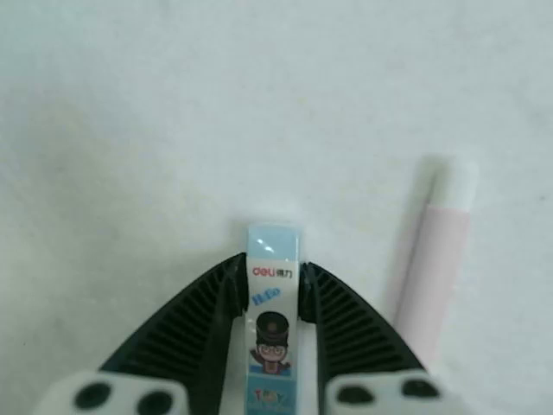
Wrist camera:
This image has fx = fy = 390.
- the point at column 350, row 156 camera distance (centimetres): 15
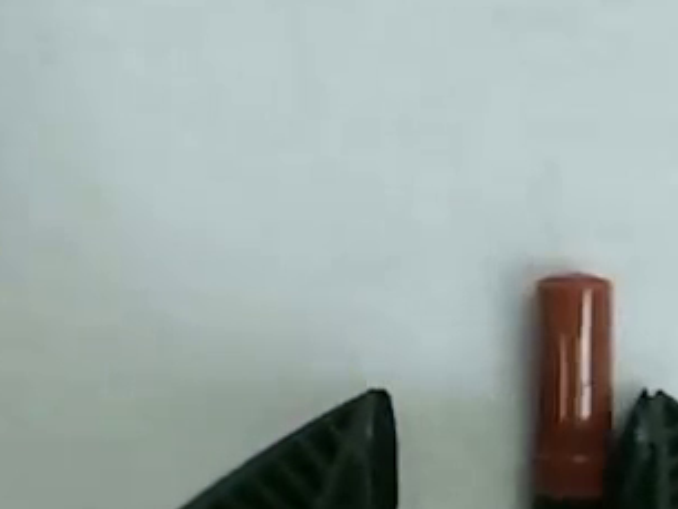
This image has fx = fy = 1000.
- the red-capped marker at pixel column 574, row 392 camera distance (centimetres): 12
